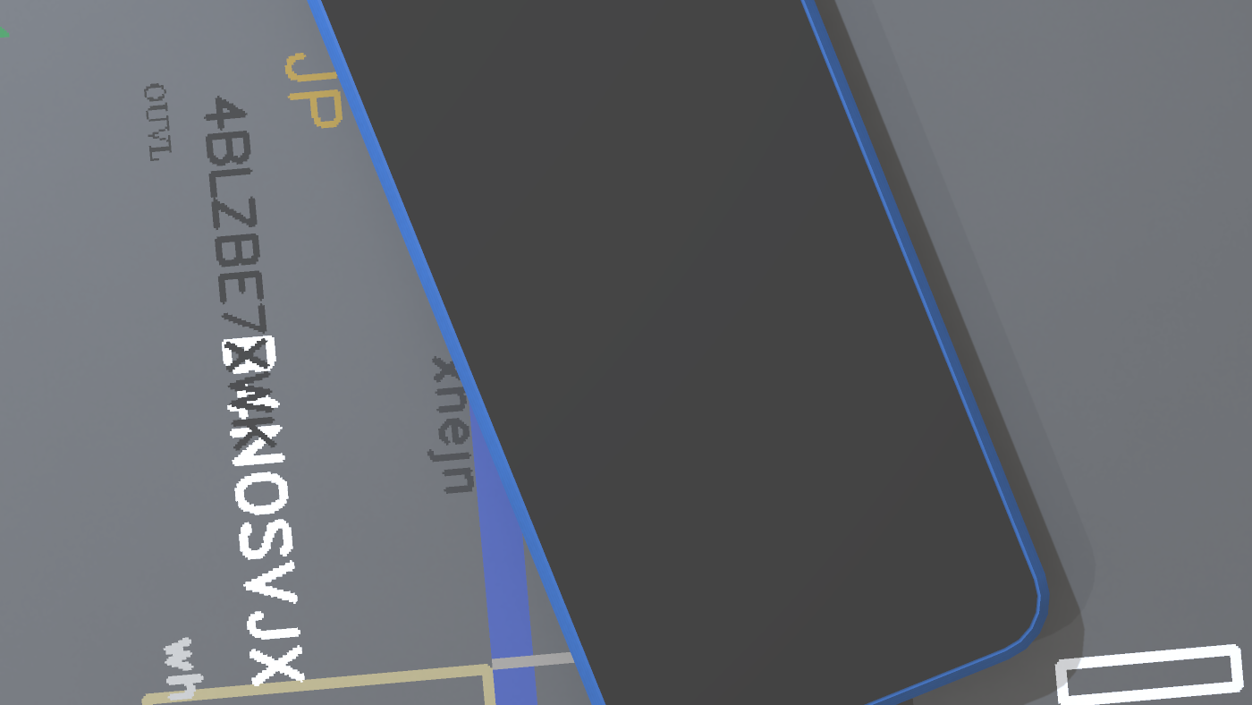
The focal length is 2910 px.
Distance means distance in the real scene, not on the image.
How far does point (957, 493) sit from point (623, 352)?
0.172 feet

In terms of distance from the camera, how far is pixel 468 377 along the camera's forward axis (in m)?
0.423

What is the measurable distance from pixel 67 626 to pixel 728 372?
0.105m

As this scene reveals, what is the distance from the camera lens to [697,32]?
422 millimetres

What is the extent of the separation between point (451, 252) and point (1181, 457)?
11.2 centimetres

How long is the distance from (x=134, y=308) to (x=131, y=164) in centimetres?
2.1

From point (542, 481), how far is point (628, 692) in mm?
33

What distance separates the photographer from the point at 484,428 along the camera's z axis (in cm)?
42.3

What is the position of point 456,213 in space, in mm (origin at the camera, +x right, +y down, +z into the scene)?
(-25, -20, 422)

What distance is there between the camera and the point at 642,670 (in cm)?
42.3

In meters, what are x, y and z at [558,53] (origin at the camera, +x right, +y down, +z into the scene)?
(-0.010, -0.043, 0.422)

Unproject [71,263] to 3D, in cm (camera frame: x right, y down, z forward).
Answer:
(-8.2, -1.3, 43.0)

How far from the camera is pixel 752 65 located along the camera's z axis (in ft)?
1.384

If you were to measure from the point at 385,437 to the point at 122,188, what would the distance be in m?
0.054

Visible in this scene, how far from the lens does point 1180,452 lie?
43.0 centimetres

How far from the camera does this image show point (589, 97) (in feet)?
1.384

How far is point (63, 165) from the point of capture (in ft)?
1.412

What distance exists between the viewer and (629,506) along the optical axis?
1.386ft
